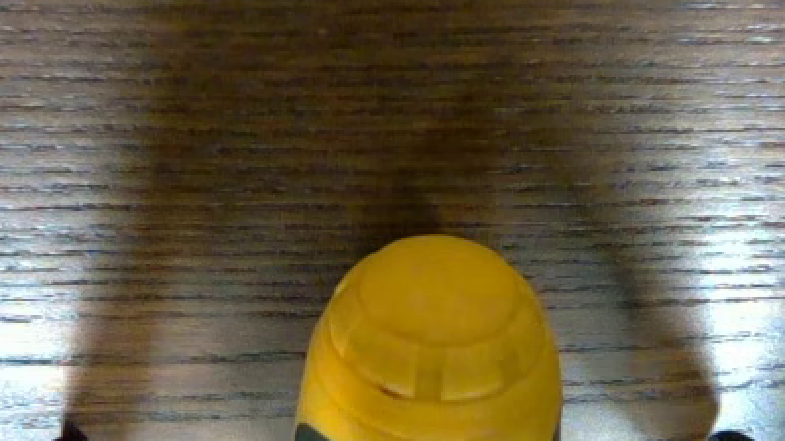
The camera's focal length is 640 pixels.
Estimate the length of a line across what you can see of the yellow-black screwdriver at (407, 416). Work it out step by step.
Real size ≈ 2.6 cm
Opposite edges: (298, 416), (559, 416)
Apparent size = 559 - 298 = 261 px
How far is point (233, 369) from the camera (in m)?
0.089
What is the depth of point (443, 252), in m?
0.062
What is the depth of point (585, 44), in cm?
6.8
